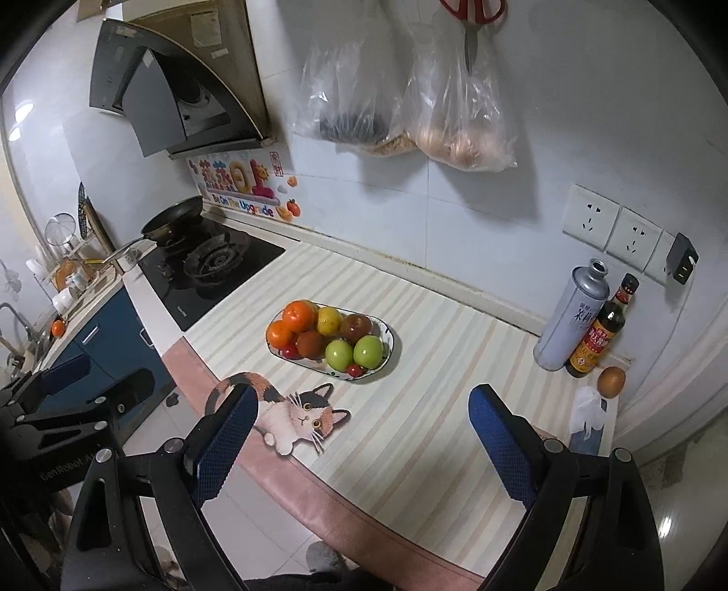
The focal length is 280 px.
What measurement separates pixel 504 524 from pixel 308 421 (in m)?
0.391

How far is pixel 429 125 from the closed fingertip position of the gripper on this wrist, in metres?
0.352

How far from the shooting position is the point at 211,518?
90.6cm

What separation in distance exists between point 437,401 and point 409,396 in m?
0.053

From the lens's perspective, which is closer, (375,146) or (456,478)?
(456,478)

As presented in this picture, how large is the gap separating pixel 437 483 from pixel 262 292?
2.045 ft

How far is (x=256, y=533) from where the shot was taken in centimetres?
87.7

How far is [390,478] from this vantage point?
0.394 meters

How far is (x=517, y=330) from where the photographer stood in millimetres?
561

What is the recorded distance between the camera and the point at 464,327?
0.586 meters

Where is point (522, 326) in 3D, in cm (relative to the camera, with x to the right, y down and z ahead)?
(35.8, 3.7, 55.5)

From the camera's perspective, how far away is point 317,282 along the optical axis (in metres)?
0.735

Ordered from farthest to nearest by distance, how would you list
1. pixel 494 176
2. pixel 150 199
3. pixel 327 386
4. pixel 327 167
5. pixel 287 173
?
pixel 150 199
pixel 287 173
pixel 327 167
pixel 327 386
pixel 494 176

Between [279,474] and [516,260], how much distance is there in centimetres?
58.6

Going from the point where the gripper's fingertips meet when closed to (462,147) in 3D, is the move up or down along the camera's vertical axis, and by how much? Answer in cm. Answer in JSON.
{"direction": "up", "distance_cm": 25.4}

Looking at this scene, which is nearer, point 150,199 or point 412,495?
point 412,495

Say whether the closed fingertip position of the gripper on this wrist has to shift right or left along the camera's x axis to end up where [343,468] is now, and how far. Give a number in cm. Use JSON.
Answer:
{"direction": "left", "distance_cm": 3.2}

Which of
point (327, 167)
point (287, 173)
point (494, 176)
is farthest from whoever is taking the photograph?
point (287, 173)

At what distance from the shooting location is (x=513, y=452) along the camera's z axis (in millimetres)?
74

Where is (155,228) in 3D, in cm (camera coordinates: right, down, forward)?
(-93.0, -36.3, 97.8)

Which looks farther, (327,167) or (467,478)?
(327,167)

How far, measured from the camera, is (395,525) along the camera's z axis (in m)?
0.335

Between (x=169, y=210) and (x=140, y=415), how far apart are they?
1.218 metres

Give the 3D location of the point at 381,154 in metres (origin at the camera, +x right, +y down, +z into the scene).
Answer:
(0.036, -0.287, 0.466)

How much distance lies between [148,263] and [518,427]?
1.354m

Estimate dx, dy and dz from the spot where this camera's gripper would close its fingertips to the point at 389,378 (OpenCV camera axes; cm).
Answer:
(5.1, 9.4, 39.5)

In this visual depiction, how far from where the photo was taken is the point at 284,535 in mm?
878
